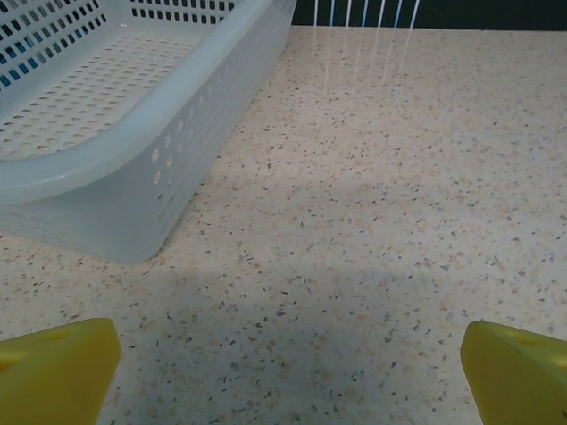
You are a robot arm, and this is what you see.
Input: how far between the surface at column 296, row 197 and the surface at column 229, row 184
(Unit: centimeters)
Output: Straight line: 4.6 centimeters.
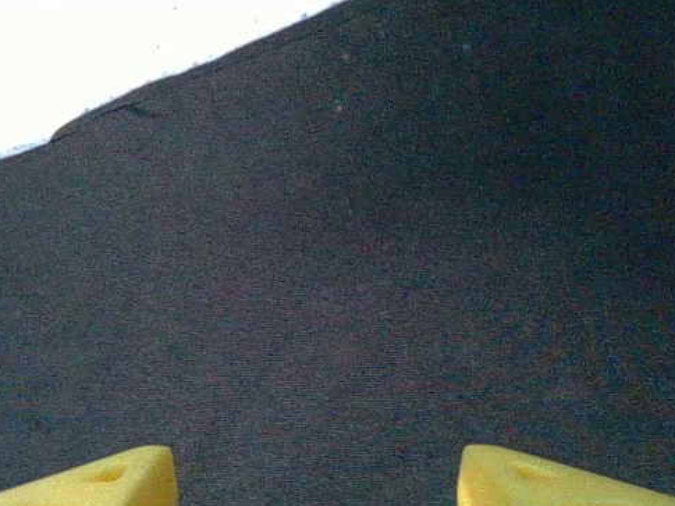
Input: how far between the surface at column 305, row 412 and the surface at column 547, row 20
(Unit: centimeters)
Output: Straight line: 12.6 centimeters.
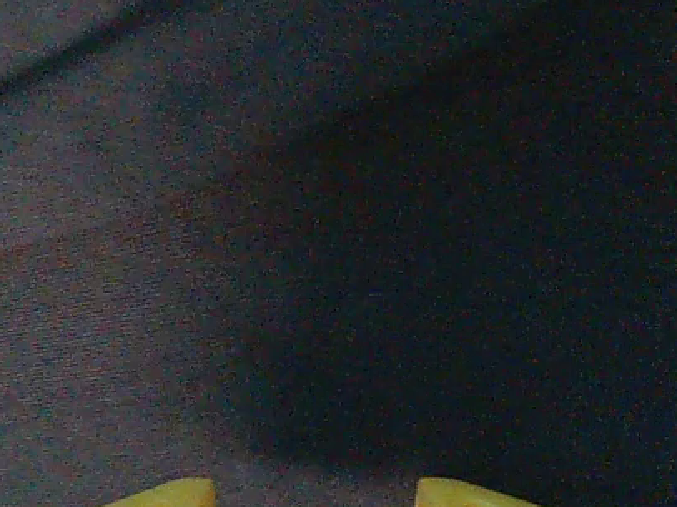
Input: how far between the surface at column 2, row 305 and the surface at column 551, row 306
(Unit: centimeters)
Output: Straight line: 10.0 centimeters.
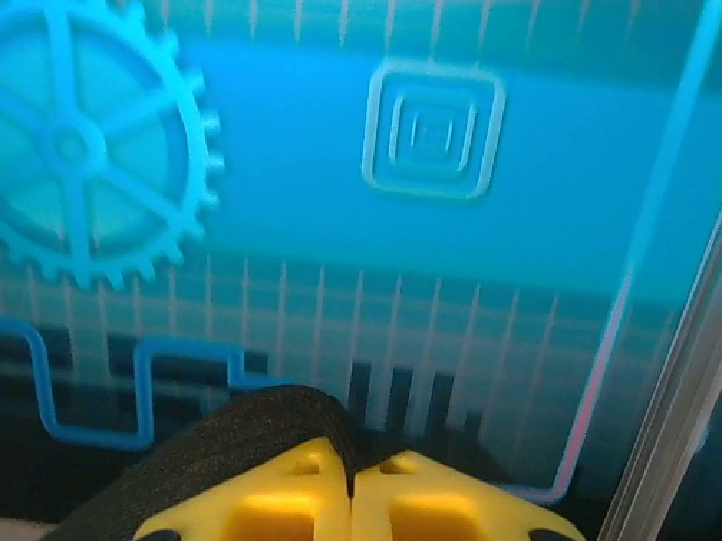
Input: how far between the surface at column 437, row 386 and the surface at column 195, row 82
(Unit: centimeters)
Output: Straight line: 37.5 centimeters.
